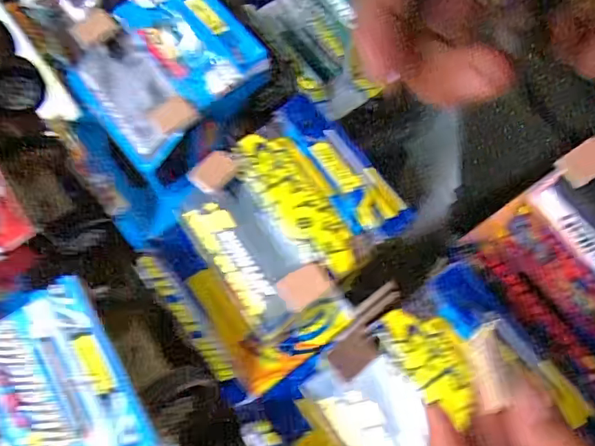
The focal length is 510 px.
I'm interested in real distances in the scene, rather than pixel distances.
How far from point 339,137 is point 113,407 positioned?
0.186 m

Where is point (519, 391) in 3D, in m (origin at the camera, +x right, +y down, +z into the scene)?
(0.074, 0.056, 0.172)

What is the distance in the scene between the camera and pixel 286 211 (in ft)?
0.944

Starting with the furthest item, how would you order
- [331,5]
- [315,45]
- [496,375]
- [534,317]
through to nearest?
[315,45], [331,5], [534,317], [496,375]

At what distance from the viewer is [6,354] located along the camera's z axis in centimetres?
26.5

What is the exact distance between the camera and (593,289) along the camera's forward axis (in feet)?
0.998

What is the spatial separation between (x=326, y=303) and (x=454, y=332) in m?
0.106

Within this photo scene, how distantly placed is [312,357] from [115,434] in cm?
13.8

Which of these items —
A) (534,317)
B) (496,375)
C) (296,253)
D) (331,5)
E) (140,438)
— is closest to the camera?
(496,375)

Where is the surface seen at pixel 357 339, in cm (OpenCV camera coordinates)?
(3.1, 6.0, 26.5)

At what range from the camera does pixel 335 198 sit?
0.289m

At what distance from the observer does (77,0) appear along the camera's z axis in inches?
14.49

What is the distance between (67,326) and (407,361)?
173 mm

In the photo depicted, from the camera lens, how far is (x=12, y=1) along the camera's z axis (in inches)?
16.06

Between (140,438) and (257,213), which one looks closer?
(140,438)

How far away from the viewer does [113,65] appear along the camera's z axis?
1.093 ft

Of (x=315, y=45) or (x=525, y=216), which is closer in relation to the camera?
(x=525, y=216)

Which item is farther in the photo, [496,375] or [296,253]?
[296,253]

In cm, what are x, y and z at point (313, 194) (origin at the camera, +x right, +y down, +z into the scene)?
(0.9, -1.6, 29.1)

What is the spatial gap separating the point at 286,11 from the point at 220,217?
207 mm

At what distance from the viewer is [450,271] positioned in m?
0.270

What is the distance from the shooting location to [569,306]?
12.91 inches

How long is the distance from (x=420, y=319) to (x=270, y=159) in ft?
0.401
